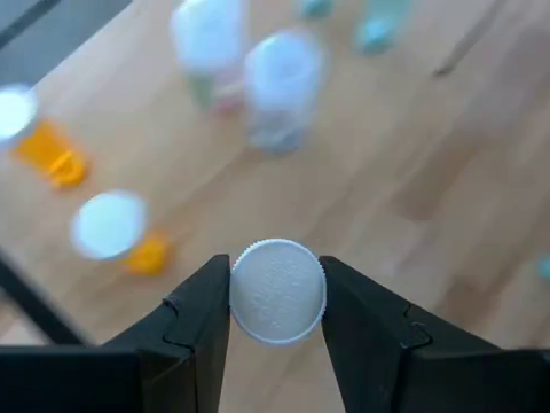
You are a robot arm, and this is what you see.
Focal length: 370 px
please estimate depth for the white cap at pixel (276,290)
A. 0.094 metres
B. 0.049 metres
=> A.
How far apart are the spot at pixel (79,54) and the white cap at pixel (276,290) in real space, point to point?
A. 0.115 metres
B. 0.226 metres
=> B.
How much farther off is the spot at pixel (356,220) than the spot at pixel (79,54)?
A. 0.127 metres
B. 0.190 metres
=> A.
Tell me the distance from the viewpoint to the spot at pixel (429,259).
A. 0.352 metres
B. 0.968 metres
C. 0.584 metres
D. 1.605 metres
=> A.
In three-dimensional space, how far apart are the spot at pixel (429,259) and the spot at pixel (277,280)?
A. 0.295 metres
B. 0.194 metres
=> A.
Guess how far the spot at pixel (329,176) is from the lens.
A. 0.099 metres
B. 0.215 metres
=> B.
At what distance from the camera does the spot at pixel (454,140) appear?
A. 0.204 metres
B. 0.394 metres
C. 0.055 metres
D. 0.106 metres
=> B.
